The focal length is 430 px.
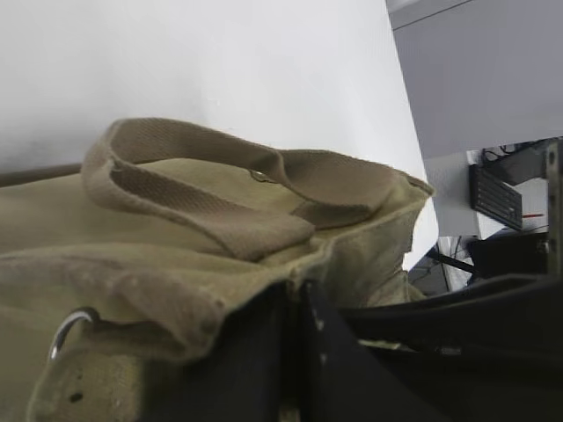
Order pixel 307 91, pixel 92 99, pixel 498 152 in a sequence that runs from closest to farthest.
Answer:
pixel 92 99
pixel 307 91
pixel 498 152

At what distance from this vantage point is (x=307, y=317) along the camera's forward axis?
9.5 centimetres

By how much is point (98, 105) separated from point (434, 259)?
5.393ft

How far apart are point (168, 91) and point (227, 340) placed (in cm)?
30.0

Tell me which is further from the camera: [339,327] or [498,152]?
[498,152]

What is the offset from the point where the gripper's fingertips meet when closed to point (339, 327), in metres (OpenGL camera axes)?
(0.009, 0.008, 0.029)

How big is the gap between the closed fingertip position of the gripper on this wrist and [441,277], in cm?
184.3

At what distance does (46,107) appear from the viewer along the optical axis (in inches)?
11.16

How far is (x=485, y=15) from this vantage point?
95.6 cm

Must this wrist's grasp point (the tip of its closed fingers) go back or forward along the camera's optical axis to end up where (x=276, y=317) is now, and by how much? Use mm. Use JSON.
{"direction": "back", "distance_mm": 25}

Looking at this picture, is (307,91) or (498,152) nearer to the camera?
(307,91)

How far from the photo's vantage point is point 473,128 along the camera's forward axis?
107.7cm

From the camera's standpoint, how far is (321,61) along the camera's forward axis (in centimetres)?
50.6

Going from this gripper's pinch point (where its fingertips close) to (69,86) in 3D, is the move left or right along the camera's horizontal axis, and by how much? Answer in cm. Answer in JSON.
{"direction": "left", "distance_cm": 14.6}

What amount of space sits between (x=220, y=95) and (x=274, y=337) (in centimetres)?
33.1

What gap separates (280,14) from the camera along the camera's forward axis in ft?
1.506

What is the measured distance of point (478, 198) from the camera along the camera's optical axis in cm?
123.2

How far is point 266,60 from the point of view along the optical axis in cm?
43.9

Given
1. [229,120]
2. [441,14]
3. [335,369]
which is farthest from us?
[441,14]

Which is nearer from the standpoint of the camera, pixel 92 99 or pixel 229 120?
pixel 92 99

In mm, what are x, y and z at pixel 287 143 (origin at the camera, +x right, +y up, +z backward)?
(6, 55, -450)

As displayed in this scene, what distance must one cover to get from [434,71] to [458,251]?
0.891 meters

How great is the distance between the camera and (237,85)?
407 mm

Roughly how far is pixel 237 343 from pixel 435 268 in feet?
6.066

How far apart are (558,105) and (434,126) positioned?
27.2 cm

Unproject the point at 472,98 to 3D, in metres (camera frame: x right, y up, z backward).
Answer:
(0.459, 0.235, -1.046)

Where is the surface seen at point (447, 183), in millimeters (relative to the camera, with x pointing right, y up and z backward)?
(487, 39, -1276)
